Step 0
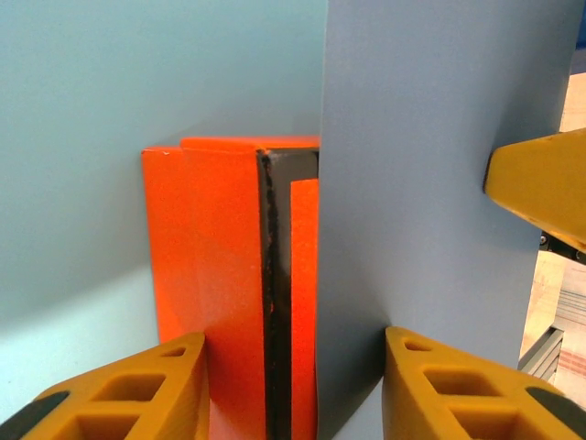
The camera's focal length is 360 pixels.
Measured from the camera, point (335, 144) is 6.4 cm away.
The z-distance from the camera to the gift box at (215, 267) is 7.6 cm.
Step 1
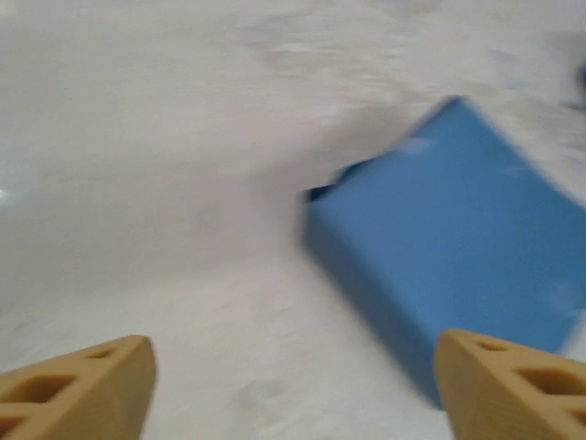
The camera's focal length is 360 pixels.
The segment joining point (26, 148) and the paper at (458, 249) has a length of 31.8 cm.
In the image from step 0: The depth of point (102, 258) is 10.9 cm.
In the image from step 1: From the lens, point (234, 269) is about 26.2 cm away.
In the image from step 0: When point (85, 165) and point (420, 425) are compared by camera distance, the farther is point (85, 165).
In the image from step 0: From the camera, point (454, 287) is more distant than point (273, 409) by 3.8 cm.
